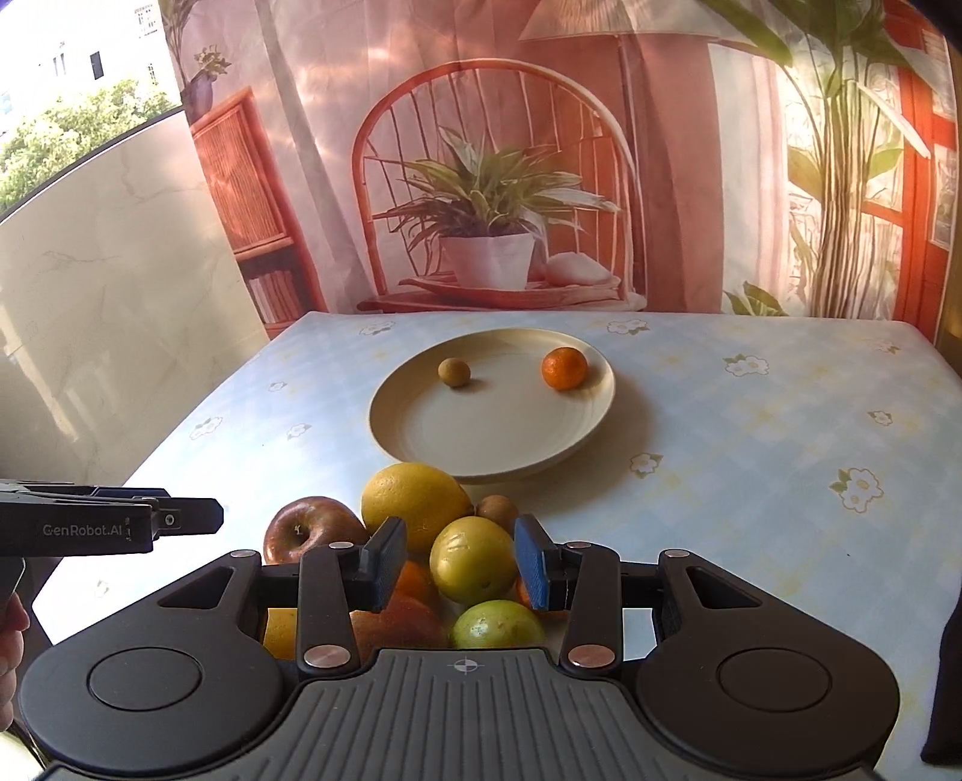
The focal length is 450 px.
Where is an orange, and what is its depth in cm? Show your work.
Pixel: (563, 367)
Opposite edges: (541, 372), (587, 364)
Apparent size = sqrt((587 - 541)**2 + (372 - 364)**2) = 47 px
Real size ~ 3.9 cm
Depth = focal length * real size / apparent size = 450 * 3.9 / 47 = 37.3 cm
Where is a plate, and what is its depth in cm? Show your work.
Pixel: (502, 426)
Opposite edges: (369, 425), (614, 387)
Apparent size = sqrt((614 - 369)**2 + (425 - 387)**2) = 248 px
Real size ~ 19.8 cm
Depth = focal length * real size / apparent size = 450 * 19.8 / 248 = 35.9 cm
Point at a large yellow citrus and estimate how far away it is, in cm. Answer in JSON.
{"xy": [422, 494], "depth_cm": 25.6}
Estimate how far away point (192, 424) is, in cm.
50.1
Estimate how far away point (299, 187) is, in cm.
62.8
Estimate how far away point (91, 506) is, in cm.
12.8
